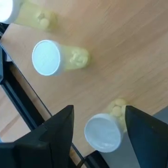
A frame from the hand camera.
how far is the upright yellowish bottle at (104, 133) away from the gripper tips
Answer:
1.5 centimeters
